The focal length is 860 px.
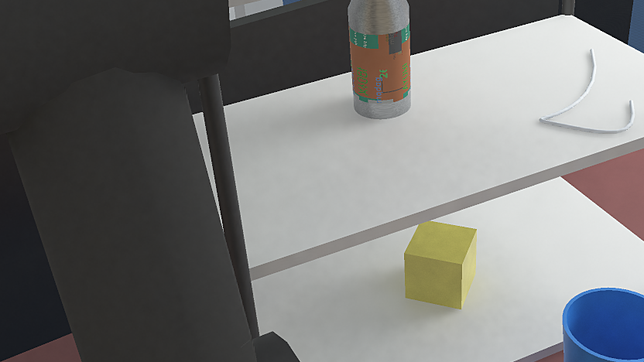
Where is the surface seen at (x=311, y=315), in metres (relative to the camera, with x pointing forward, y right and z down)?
(0.824, -0.010, 0.129)

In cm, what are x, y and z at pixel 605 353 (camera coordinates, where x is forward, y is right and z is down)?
(70.0, 23.0, 14.0)

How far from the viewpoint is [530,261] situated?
86.5cm

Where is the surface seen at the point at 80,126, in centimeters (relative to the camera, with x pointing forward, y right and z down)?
(36.4, -10.2, -2.3)

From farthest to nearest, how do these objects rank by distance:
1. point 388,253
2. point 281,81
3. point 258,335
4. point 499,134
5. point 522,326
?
point 281,81, point 388,253, point 522,326, point 499,134, point 258,335

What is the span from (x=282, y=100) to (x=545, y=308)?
31.2cm

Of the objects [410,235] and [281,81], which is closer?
[410,235]

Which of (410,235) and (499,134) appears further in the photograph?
(410,235)

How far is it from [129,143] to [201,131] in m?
0.371

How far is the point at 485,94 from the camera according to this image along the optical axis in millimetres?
756

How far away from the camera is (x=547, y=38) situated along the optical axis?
840 mm

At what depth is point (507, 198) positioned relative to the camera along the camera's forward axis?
957mm

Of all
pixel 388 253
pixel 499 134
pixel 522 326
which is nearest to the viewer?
pixel 499 134

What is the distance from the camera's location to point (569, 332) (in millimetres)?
637

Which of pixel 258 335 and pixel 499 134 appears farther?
pixel 499 134

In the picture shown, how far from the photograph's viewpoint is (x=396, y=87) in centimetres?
72.0

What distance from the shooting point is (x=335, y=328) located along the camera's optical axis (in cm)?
80.7

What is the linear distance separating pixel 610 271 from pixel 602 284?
0.021m

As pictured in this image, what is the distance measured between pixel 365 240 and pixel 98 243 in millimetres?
267

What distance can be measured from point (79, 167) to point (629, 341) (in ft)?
1.602

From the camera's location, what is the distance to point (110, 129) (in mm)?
367

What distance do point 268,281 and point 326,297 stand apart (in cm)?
6.5

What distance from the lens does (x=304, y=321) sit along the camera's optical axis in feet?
2.684
